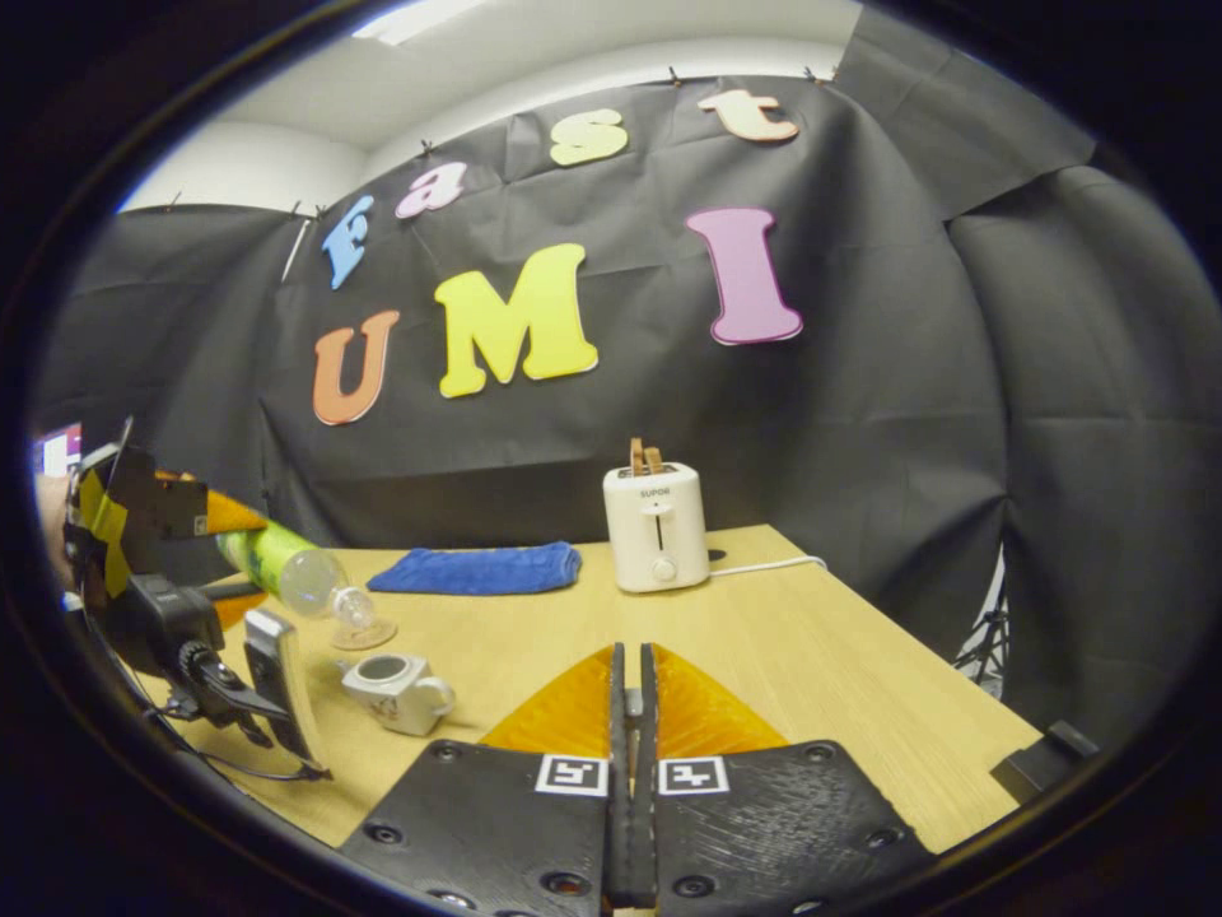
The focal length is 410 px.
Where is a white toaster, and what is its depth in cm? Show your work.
Pixel: (654, 501)
Edge pixels: (609, 532), (703, 521)
Apparent size = sqrt((703 - 609)^2 + (532 - 521)^2) = 95 px
True size: about 12.1 cm
Depth = focal length * true size / apparent size = 410 * 12.1 / 95 = 52.2 cm
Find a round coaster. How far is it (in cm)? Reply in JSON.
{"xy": [349, 638], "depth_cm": 35.8}
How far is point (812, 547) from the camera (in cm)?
69.7
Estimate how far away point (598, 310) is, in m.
0.720
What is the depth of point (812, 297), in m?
0.614
